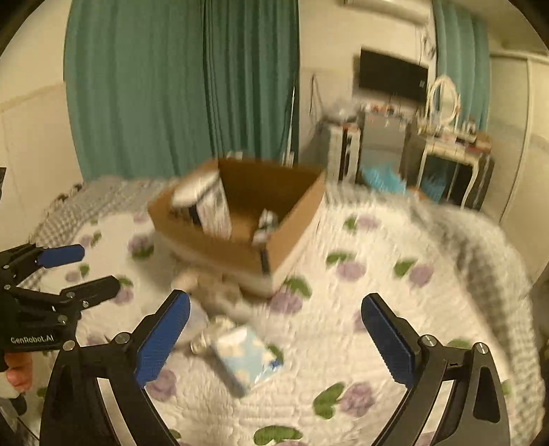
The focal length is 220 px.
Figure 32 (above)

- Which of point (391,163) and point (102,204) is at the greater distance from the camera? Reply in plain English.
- Point (391,163) is farther.
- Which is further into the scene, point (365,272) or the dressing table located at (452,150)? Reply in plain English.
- The dressing table located at (452,150) is the more distant one.
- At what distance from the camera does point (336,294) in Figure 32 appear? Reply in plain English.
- Depth: 293 millimetres.
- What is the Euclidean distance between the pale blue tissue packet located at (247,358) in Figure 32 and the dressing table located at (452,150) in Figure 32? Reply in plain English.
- My estimate is 2203 millimetres.
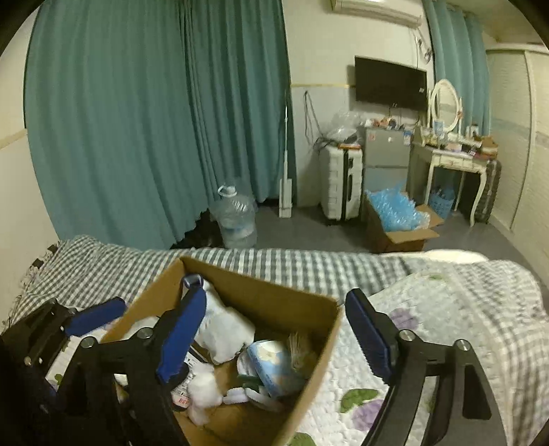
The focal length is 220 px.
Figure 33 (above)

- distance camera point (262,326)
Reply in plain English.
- 270 millimetres from the camera.
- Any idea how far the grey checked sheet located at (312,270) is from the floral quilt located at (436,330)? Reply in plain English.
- They're about 235 millimetres apart.
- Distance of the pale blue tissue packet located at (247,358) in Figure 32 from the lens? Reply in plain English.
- It's roughly 189 millimetres from the lens.
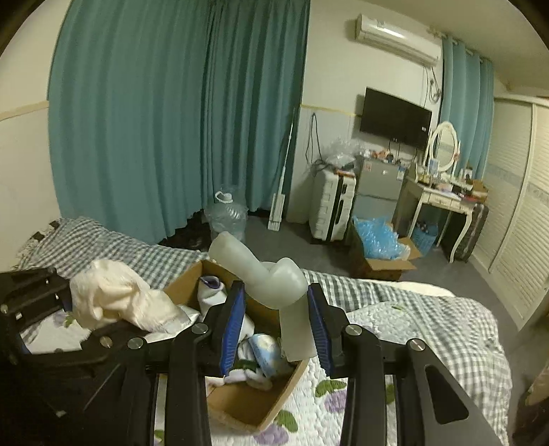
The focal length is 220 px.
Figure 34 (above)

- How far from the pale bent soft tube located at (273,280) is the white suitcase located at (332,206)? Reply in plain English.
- Close to 1665 millimetres.
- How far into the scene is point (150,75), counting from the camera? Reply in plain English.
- Roughly 955 millimetres.
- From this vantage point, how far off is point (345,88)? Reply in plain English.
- Maybe 1633 millimetres.
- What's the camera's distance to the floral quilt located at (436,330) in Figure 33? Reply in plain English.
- 213 millimetres or so.
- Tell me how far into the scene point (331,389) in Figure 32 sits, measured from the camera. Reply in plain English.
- Its depth is about 187 millimetres.
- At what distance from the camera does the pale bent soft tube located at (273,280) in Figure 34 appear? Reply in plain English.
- Its depth is about 110 millimetres.
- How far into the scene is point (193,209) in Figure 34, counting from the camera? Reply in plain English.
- Its depth is about 2036 millimetres.
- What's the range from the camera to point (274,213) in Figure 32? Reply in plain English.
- 425 millimetres, roughly.
